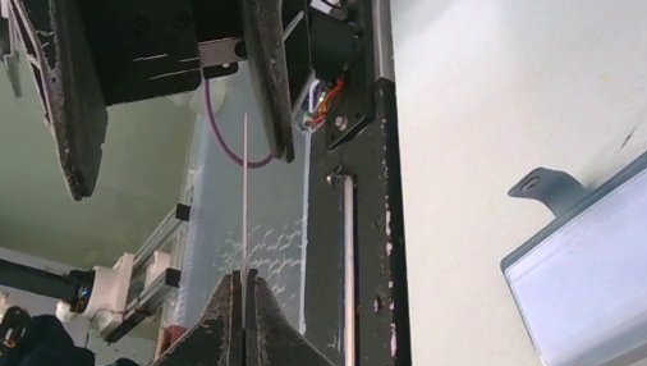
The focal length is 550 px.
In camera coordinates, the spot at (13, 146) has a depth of 1.540m.
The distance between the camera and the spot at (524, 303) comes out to 0.311m.
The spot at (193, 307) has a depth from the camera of 0.770m.
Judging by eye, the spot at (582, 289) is 0.287m from the camera.
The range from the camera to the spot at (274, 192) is 0.654m.
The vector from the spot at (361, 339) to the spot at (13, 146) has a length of 1.478m.
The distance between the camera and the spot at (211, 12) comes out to 0.207m.
